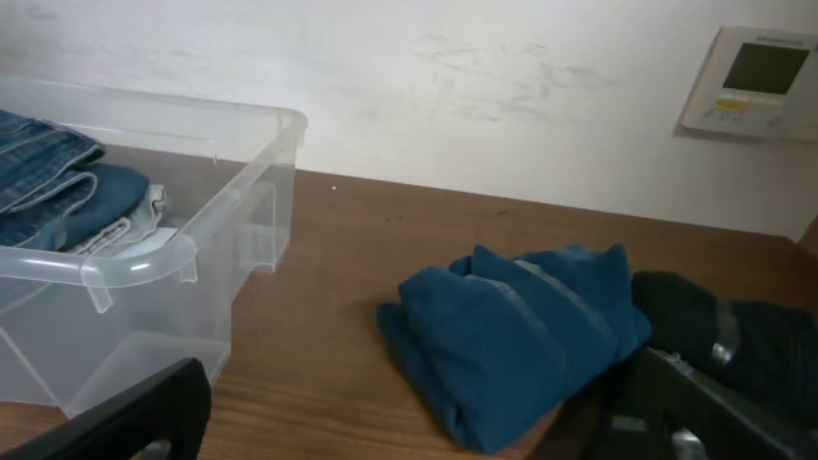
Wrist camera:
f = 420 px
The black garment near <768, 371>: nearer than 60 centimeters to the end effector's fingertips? Yes.
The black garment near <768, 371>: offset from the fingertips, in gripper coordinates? 28.3 centimeters right, 16.4 centimeters down and 17.7 centimeters forward.
